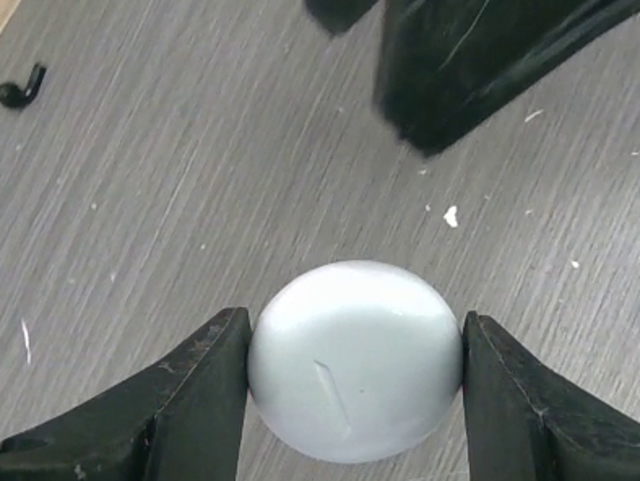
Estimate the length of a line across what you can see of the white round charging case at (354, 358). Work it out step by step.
Physical size ≈ 4.7 cm
Opposite edges: (354, 260), (354, 463)
Size in the image = 463 - 260 = 203 px
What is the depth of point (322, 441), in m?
0.141
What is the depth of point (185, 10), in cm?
35.8
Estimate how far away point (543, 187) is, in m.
0.309
